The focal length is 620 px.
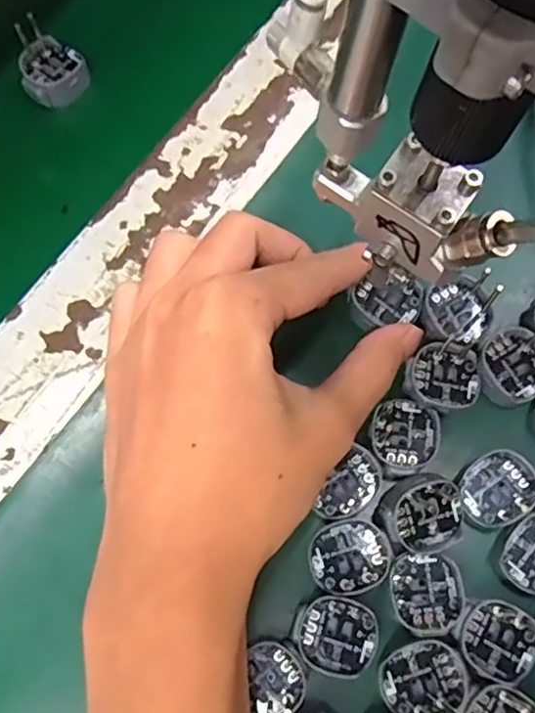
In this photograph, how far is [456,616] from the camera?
200 millimetres

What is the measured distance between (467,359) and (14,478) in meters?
0.17

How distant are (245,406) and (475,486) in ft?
0.31

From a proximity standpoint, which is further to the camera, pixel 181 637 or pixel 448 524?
pixel 448 524

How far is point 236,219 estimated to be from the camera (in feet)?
0.75

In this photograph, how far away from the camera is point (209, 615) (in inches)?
6.32

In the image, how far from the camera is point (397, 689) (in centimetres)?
19.3

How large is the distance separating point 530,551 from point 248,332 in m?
0.12

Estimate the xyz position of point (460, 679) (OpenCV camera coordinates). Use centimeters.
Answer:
(6.3, 10.6, 19.2)

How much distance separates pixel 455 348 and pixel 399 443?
0.141 feet

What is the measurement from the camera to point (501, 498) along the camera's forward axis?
0.21 metres

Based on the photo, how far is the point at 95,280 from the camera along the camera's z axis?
10.04 inches

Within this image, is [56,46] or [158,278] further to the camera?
[56,46]

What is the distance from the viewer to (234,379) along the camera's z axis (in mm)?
180

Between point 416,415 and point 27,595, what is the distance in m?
0.15

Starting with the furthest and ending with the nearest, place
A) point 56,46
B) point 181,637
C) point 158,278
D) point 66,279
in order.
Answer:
point 56,46
point 66,279
point 158,278
point 181,637

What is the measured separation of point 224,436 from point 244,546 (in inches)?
1.26

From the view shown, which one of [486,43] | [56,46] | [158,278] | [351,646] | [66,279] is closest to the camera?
[486,43]

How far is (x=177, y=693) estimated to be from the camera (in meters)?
0.15

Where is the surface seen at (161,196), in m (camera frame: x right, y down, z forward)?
(-0.044, -0.067, 0.269)

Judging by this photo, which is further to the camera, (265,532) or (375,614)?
(375,614)

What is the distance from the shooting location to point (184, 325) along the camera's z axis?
7.37 inches

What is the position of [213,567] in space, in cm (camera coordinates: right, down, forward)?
(-1.5, 5.8, 16.6)
